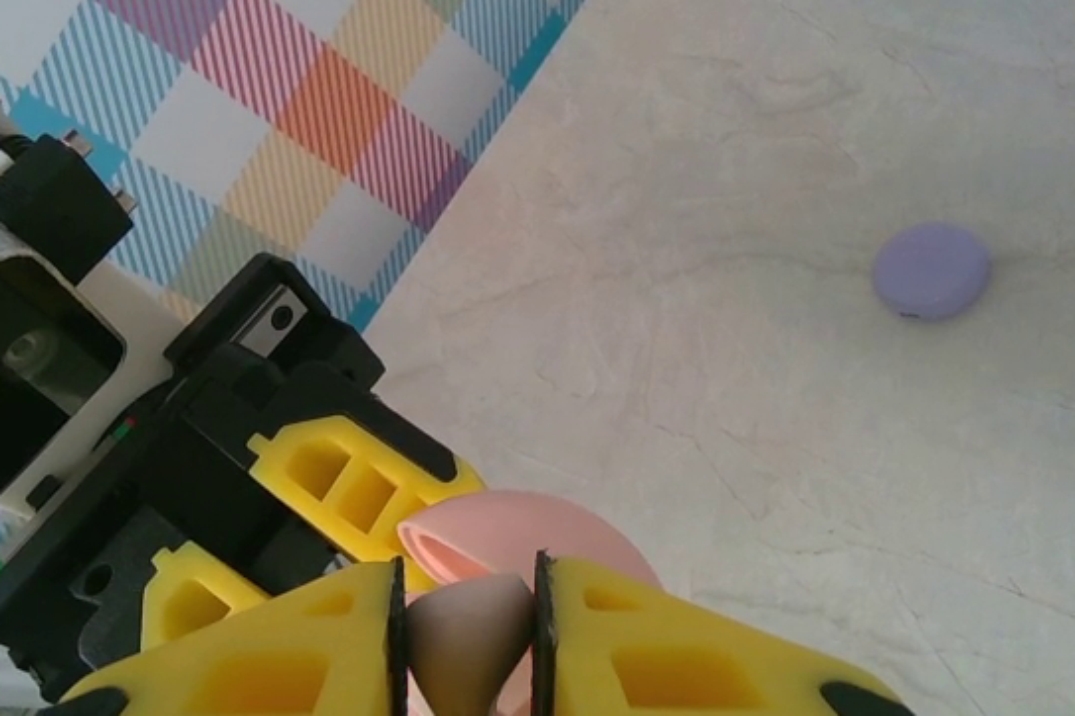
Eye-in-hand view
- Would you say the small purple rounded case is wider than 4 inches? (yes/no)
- No.
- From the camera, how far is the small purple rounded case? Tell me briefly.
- From the lens, the small purple rounded case is about 14.4 inches away.
